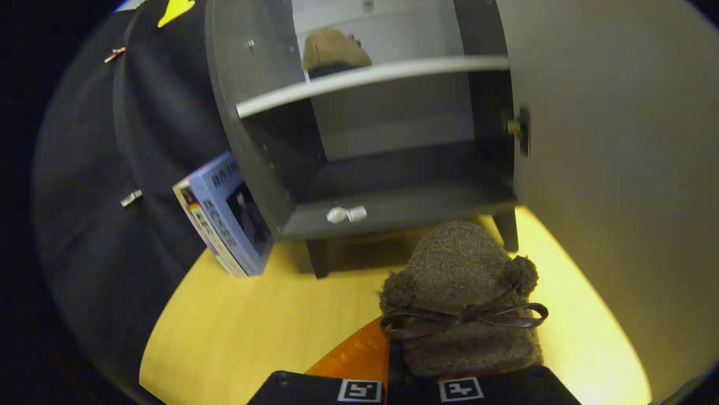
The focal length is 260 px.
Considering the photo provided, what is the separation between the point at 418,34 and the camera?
0.42 meters

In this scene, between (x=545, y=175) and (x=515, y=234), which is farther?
(x=515, y=234)

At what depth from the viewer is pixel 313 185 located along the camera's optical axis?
0.47 meters

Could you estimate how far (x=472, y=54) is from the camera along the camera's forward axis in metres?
0.37

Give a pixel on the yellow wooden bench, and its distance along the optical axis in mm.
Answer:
[246,329], 339 mm

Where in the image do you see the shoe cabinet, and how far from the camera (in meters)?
(373, 107), 0.534 meters

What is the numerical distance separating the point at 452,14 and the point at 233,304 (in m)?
0.76

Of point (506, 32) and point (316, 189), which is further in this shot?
point (316, 189)

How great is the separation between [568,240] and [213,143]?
800 mm

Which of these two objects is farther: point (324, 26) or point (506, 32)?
point (324, 26)

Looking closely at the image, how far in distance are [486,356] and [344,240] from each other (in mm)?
401

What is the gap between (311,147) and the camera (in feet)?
1.69

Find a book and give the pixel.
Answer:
(226, 214)

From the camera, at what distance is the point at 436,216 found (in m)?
0.29

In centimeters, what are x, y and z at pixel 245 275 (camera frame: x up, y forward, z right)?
(-15.8, 45.6, -22.7)

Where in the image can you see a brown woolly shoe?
[469, 297]

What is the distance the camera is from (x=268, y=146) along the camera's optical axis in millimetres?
347

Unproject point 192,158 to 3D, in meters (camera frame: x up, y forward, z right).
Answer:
(0.144, 0.647, -0.507)

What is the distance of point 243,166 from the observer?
11.73 inches

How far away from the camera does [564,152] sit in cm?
15.9

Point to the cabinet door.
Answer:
(634, 147)

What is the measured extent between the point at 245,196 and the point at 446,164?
14.89 inches
